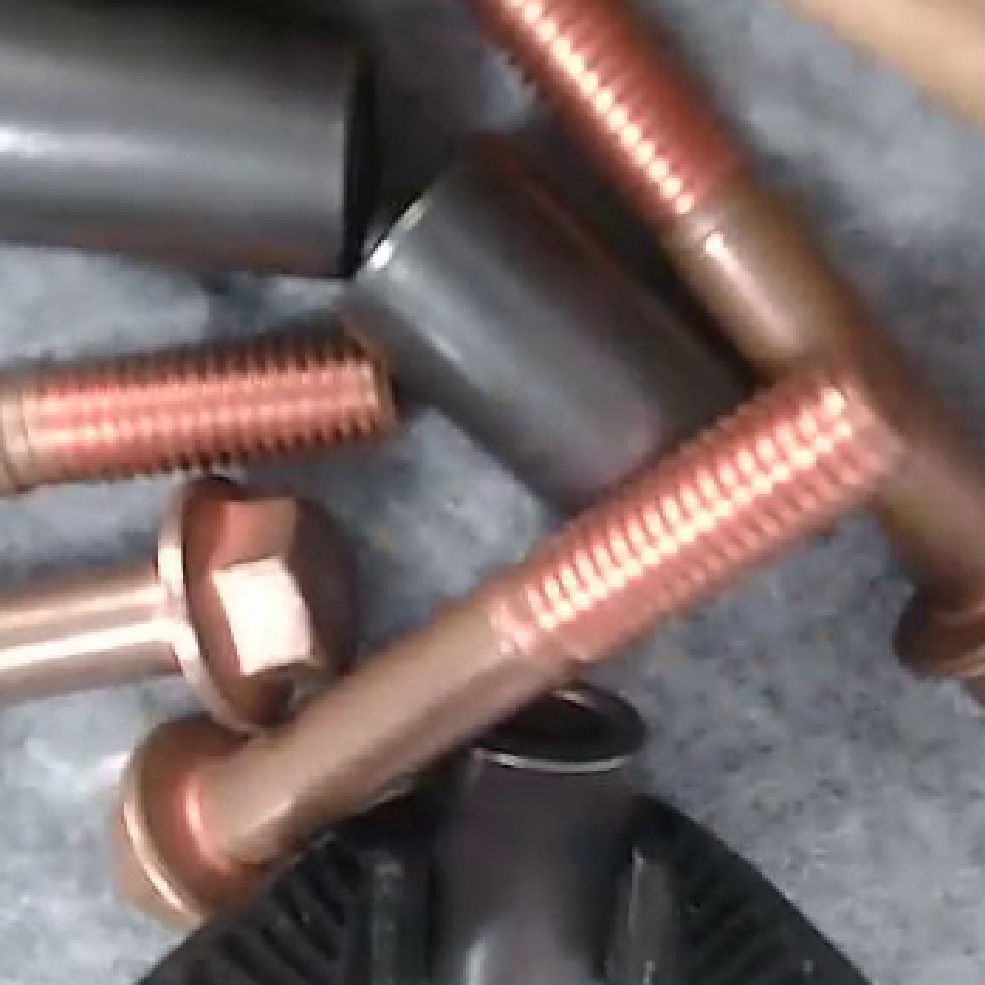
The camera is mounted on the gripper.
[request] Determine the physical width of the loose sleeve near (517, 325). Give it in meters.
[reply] About 0.018 m.
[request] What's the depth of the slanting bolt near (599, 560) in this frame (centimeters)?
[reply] Roughly 9.7 cm.
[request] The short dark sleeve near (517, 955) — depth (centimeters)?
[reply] 11.4 cm, roughly.
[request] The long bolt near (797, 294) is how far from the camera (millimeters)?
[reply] It's about 102 mm away.
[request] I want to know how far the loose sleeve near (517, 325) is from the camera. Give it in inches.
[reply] 3.8 in.
